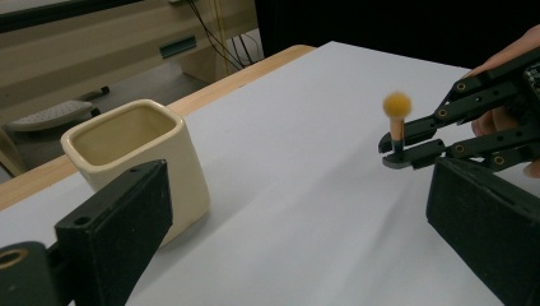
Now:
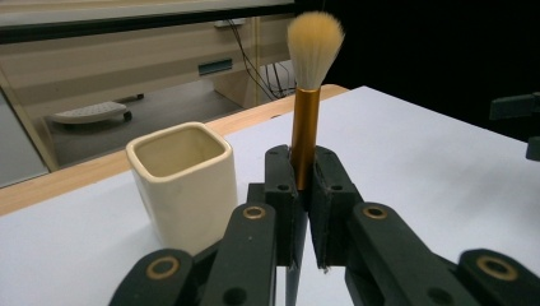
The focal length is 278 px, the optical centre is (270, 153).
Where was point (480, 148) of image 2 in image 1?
hidden
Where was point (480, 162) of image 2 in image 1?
hidden
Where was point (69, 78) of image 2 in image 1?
[18, 80]
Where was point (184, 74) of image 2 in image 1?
[146, 59]
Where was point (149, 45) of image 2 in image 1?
[101, 32]
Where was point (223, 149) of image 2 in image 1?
[175, 124]
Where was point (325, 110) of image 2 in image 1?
[293, 71]
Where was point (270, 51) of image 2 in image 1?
[234, 22]
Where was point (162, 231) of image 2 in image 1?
hidden
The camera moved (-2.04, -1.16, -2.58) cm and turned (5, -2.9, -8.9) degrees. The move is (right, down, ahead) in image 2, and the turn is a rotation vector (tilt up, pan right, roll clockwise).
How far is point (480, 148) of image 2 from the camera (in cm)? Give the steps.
Match in image 1: hidden, so can't triangulate
Estimated depth ≈ 45.1 cm
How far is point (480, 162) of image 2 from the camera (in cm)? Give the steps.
Match in image 1: hidden, so can't triangulate
Estimated depth ≈ 42.0 cm
